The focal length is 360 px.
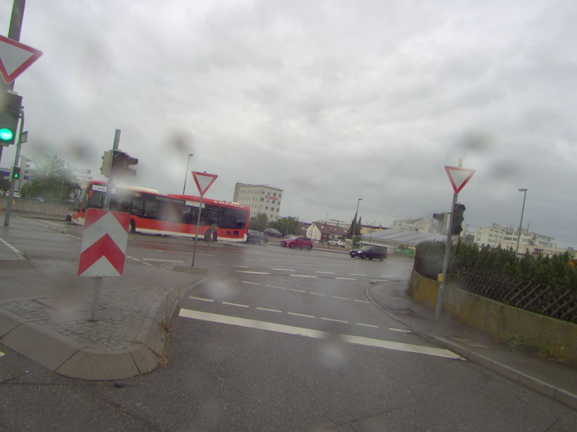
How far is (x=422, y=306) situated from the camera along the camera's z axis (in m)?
11.6

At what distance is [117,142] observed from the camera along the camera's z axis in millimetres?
8244

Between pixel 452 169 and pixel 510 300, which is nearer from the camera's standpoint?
pixel 510 300

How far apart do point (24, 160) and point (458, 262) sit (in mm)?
19442

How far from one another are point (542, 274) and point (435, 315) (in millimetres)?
3541

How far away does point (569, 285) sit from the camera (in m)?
6.79

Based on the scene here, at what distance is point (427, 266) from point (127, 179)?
9.93 m

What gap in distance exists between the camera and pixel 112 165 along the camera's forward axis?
797 cm

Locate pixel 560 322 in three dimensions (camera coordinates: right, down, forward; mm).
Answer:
(5106, 1935, 6653)

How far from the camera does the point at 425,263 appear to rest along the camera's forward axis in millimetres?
12578

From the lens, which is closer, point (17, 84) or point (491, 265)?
point (17, 84)

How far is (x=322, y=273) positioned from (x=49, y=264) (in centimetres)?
1204

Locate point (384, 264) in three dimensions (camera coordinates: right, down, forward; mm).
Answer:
(9263, 4475, 34203)

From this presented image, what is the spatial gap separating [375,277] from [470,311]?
465 inches

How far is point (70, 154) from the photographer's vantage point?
3.92 m

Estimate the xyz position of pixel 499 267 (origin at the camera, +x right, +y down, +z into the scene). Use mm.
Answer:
(5082, 1197, 8551)

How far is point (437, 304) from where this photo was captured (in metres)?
10.9

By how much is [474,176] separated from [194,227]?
781 inches

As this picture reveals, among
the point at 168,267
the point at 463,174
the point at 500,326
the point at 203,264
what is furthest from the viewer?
the point at 203,264

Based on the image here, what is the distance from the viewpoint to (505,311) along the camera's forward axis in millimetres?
7725

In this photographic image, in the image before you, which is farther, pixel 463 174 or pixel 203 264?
pixel 203 264

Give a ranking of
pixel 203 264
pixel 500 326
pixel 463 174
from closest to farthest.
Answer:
pixel 500 326 → pixel 463 174 → pixel 203 264

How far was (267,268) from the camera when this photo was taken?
52.2 ft
